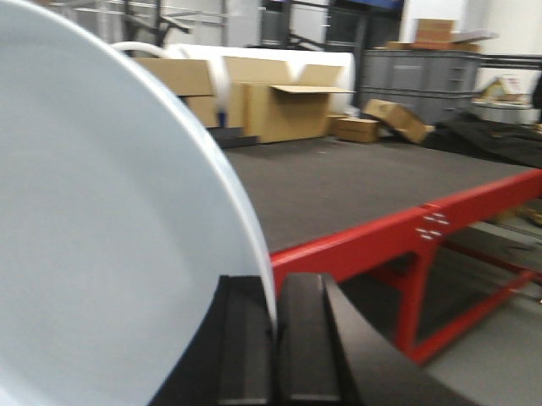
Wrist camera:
Query: For a person standing where the camera is and facing the same way, which hand, left or right, is farther from the cardboard box located at [358, 130]?
Result: left
Query: If a grasp were aimed at the exact centre of this view, on which side of the gripper would the cardboard box located at [358, 130] be, left or right?
Result: right
Query: Starting at the middle of the photo, does the path to the plate located at [127, 211] head towards or away from the right border?
Result: away from
